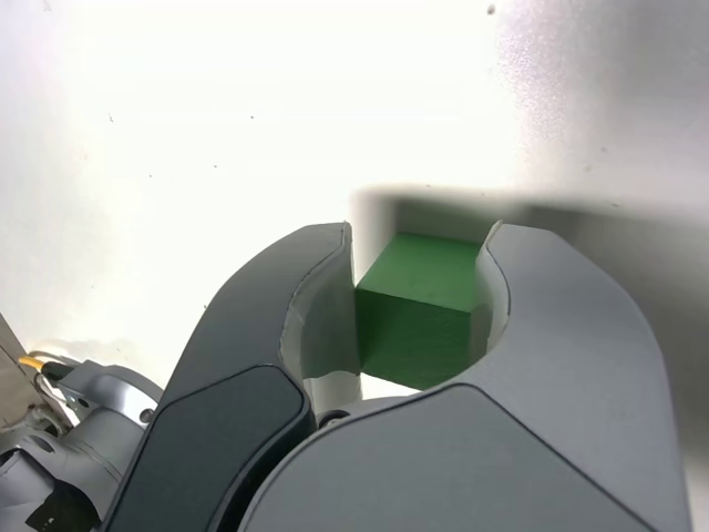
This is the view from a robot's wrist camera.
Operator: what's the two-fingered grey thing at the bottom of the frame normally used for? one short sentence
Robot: It's a gripper, used for grasping and holding objects.
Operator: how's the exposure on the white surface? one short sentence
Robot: Much of the white surface is overexposed and washed out, mostly toward the upper left and middle.
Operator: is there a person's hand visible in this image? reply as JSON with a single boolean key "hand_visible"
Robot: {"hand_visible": false}
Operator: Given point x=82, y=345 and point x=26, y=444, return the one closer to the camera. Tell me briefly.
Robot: Point x=26, y=444 is closest.
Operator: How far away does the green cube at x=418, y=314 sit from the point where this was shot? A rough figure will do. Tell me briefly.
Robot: That's 122 millimeters.
